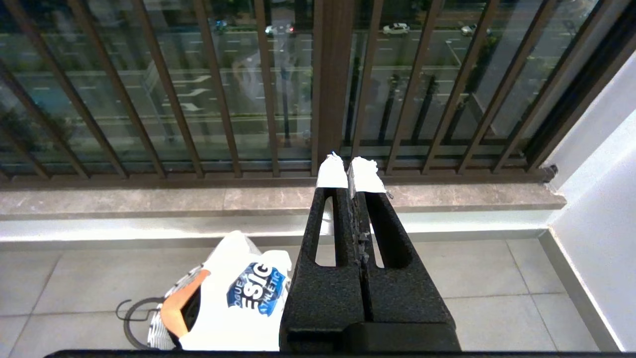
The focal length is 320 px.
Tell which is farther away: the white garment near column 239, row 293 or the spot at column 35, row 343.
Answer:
spot at column 35, row 343
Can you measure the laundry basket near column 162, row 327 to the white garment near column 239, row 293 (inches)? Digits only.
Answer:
9.7
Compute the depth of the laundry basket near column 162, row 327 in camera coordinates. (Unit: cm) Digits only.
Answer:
83.2
